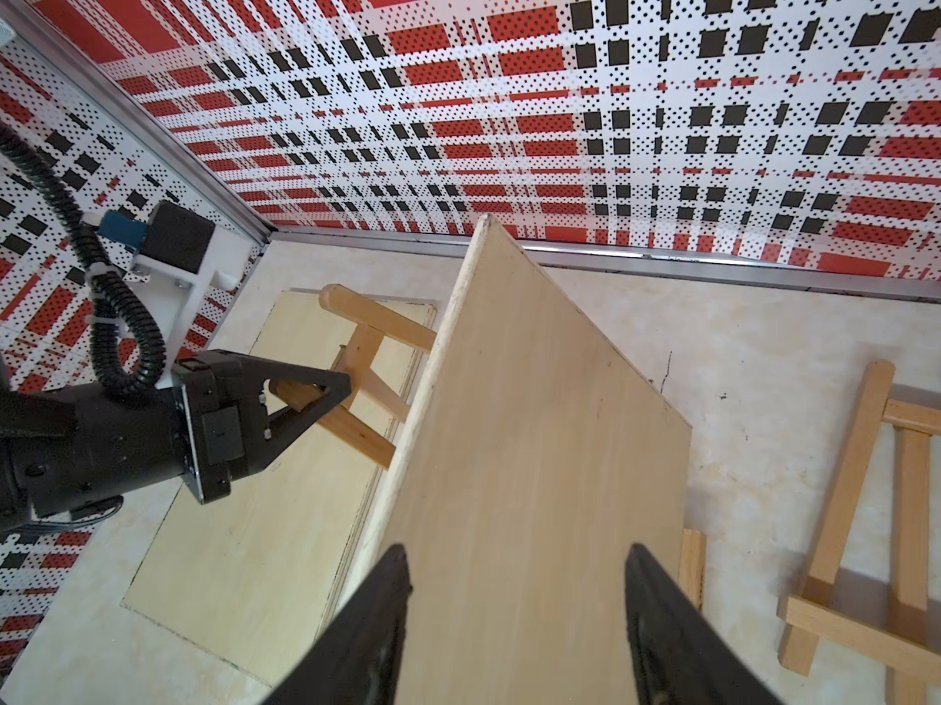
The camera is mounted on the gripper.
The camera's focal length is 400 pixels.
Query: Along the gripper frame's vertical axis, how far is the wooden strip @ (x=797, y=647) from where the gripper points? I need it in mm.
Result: 265 mm down.
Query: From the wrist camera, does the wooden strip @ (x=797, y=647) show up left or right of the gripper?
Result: Right.
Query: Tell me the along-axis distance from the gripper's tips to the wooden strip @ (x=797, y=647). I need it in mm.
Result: Approximately 128 mm.
